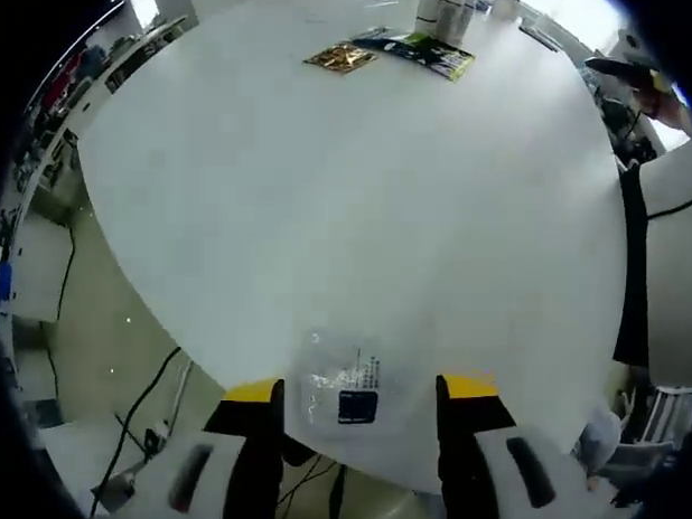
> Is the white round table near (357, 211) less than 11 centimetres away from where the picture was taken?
nope
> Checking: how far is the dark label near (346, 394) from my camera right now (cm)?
~11.8 centimetres
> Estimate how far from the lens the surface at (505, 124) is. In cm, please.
~17.0 centimetres
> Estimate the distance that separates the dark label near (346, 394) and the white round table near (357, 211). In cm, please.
~10.9 centimetres
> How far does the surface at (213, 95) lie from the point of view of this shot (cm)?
~18.7 centimetres
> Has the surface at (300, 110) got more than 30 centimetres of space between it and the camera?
nope
